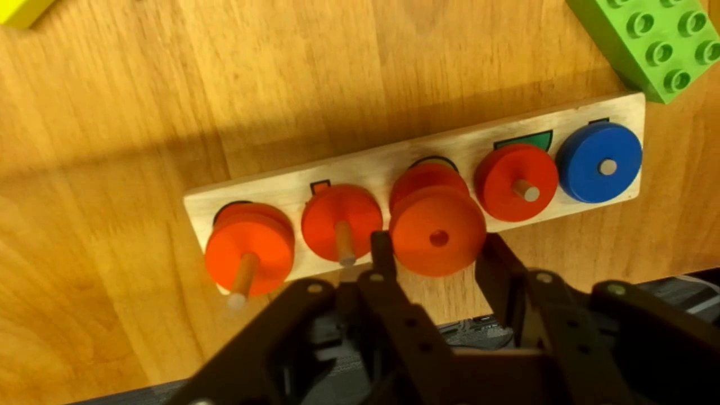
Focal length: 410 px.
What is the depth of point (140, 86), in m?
0.172
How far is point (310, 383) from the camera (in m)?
0.114
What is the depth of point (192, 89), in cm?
17.4
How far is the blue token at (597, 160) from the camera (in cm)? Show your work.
Real size ≈ 3.6 cm
Endpoints: (571, 134), (626, 189)
Size in pixels = √((626 − 571)² + (189 − 134)²) = 78 px
Distance from the camera = focal length × real size ÷ size in pixels = 410 × 3.6 ÷ 78 = 18.9 cm
